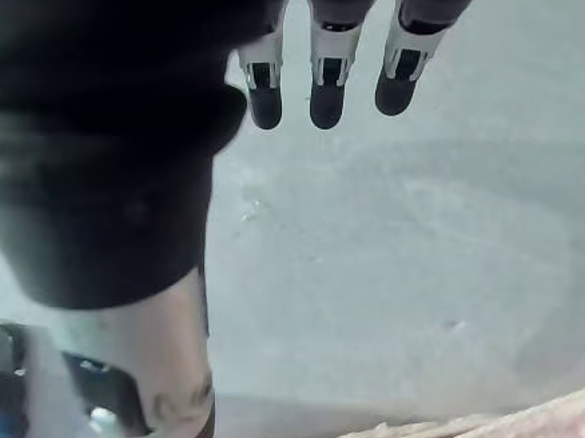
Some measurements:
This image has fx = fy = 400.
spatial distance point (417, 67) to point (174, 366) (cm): 15.3
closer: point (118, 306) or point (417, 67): point (118, 306)
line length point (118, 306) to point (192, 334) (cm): 2.3
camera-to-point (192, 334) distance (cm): 8.5
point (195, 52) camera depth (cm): 5.3
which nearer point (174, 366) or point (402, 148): point (174, 366)
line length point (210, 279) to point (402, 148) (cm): 13.7
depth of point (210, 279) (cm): 22.7
